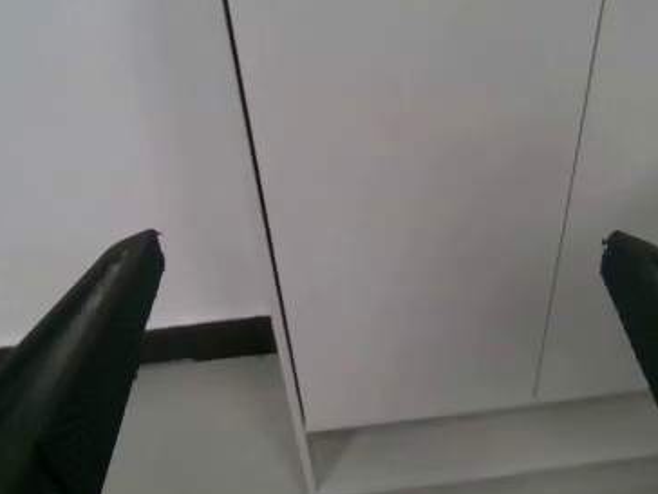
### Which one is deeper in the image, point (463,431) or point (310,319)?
point (463,431)

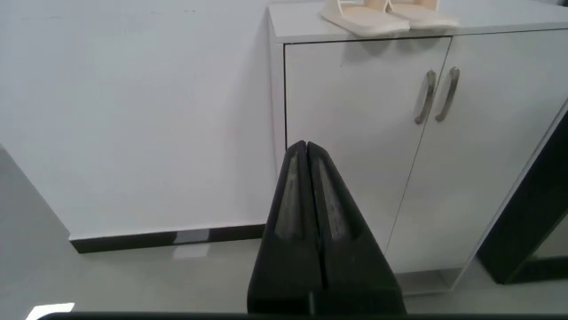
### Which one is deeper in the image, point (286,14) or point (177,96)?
point (177,96)

